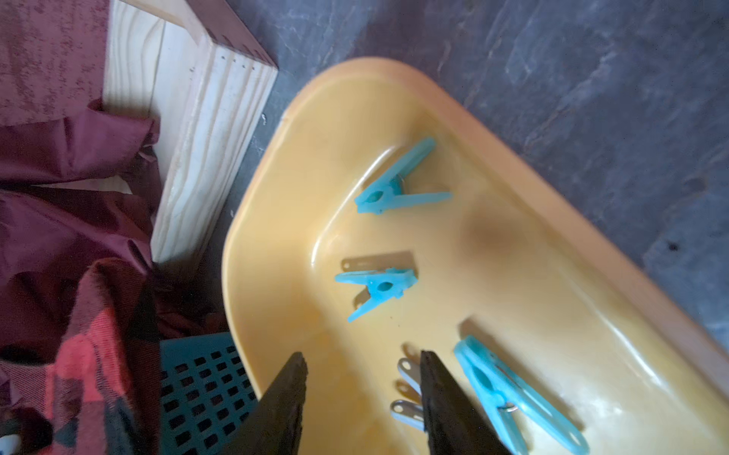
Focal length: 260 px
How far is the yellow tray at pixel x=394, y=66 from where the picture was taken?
Close to 7.9 centimetres.

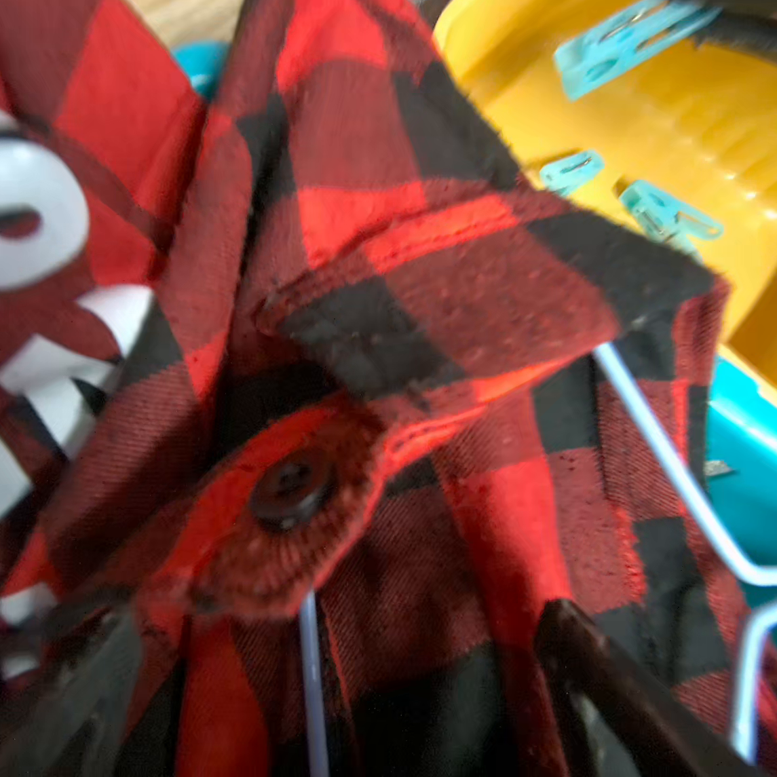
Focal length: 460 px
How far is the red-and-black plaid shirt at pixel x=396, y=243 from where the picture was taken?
Close to 10.4 centimetres.

